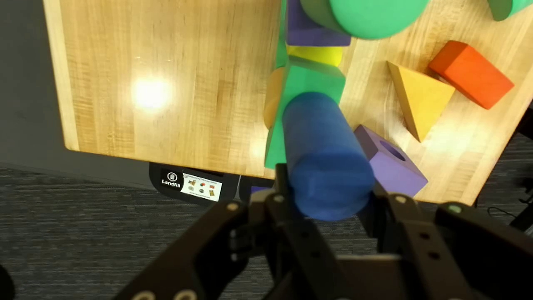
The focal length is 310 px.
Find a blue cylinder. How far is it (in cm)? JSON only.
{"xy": [332, 179], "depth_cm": 13.4}
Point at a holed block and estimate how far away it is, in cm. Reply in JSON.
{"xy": [398, 175], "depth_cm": 34.7}
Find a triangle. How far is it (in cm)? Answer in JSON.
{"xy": [424, 94], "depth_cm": 34.4}
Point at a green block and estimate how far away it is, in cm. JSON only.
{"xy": [311, 76], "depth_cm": 19.0}
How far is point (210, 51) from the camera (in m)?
0.370
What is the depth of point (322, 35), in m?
0.178
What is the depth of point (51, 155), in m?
1.593
